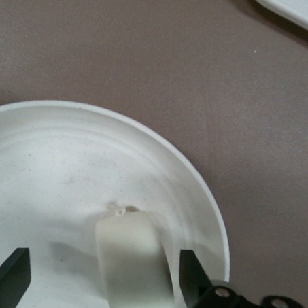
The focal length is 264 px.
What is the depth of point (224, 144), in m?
0.164
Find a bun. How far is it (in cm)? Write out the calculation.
Location: (133, 265)
Edge pixels: (102, 275), (166, 260)
Apparent size = √((166 - 102)² + (275 - 260)²) = 66 px
True size ≈ 3.5 cm
Distance from the camera = focal length · true size / apparent size = 264 · 3.5 / 66 = 14.0 cm
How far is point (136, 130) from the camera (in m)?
0.141
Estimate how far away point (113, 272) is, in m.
0.139
